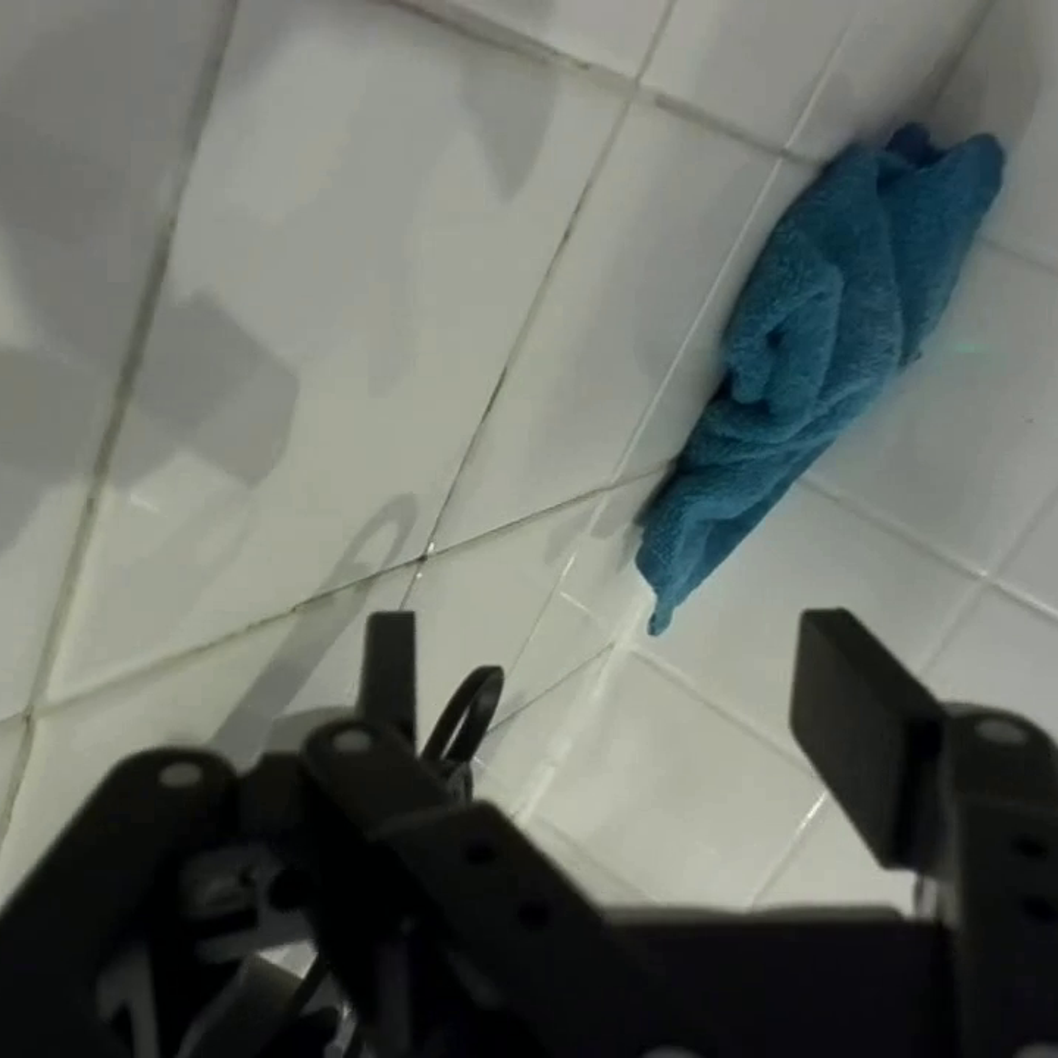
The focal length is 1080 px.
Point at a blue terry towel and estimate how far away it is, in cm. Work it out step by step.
Position in the image: (841, 306)
Endpoints: (681, 601), (928, 139)
Apparent span = √((928 - 681)² + (601 - 139)²) = 524 px
True span ≈ 18.7 cm
Distance = focal length × true span / apparent span = 1080 × 18.7 / 524 = 38.5 cm
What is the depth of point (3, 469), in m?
0.131
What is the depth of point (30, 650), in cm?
15.4
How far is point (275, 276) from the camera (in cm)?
15.2
